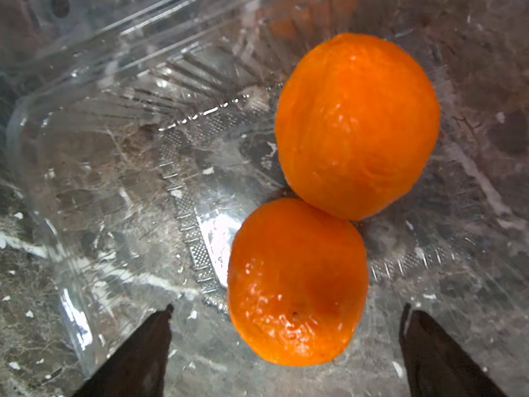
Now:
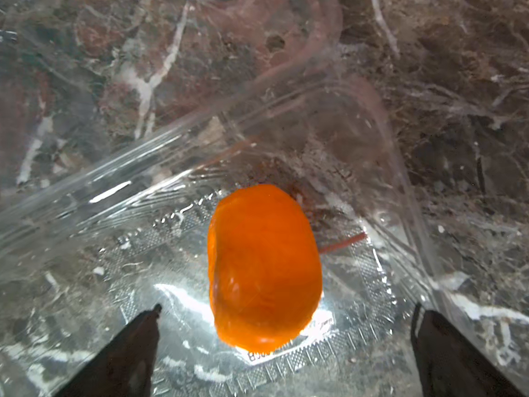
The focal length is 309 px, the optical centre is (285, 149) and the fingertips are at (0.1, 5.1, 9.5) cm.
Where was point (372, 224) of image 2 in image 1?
[494, 186]
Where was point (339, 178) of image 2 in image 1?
[465, 128]
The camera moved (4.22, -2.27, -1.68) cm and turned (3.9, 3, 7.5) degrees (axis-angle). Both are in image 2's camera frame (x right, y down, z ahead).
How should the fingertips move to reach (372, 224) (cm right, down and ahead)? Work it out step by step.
Match in image 1: (494, 186)
Lens distortion: small
With the camera's turn undone = (494, 186) rotated by (-3.9, -3, -7.5) degrees = (477, 180)
Disparity in x = 477 − 372 = 105 px
Pixels from centre = 477 − 285 = 192 px
Depth = (focal length × move right − pixels from centre × move ahead) ÷ disparity = (309 × 4.22 − 192 × (-1.68)) ÷ 105 = (1303.98 − (-322.56)) ÷ 105 = 1626.54 ÷ 105 = 15.5 cm
Right of the camera ≈ 4.4 cm
Down from the camera ≈ 3.5 cm
Offset = (right, down, depth) − fingertips = (4.4, 3.5, 15.5) − (0.1, 5.1, 9.5) = (4.3, -1.6, 6.0) cm
Would the fingertips close on that exact spot? no
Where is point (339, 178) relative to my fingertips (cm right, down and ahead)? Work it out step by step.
Match in image 1: (465, 128)
Lens distortion: small
With the camera's turn undone = (465, 128) rotated by (-3.9, -3, -7.5) degrees = (440, 128)
Disparity in x = 440 − 339 = 101 px
Pixels from centre = 440 − 285 = 155 px
Depth = (focal length × move right − pixels from centre × move ahead) ÷ disparity = (309 × 4.22 − 155 × (-1.68)) ÷ 101 = (1303.98 − (-260.4)) ÷ 101 = 1564.38 ÷ 101 = 15.5 cm
Right of the camera = (x − centre x) × depth ÷ focal length = (339 − 285) × 15.5 ÷ 309 = 2.7 cm
Down from the camera = (y − centre y) × depth ÷ focal length = (178 − 149) × 15.5 ÷ 309 = 1.5 cm
Offset = (right, down, depth) − fingertips = (2.7, 1.5, 15.5) − (0.1, 5.1, 9.5) = (2.6, -3.6, 6.0) cm
Would the fingertips close on that exact spot? no
